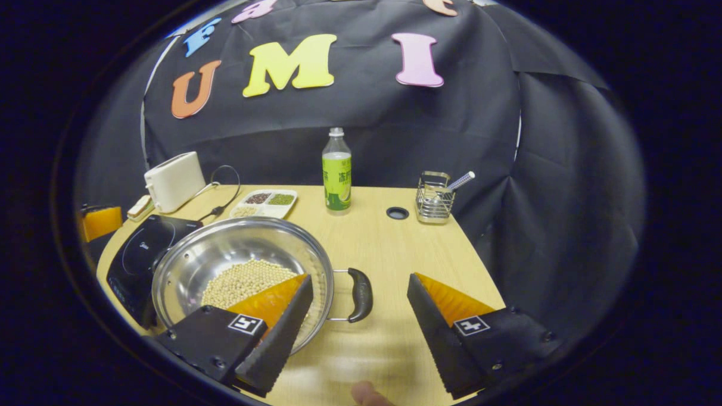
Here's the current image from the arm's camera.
Which one is less deep in the scene, pixel (x=462, y=101) or pixel (x=454, y=260)? Answer: pixel (x=454, y=260)
What's the distance to pixel (x=367, y=105) from the camera position? I need it in cm. Roughly is fine. Answer: 58 cm
Who is nearer to the camera, pixel (x=264, y=99) or pixel (x=315, y=244)? Answer: pixel (x=315, y=244)
the depth at pixel (x=241, y=80)? I need it in cm. Roughly is fine. Answer: 49 cm
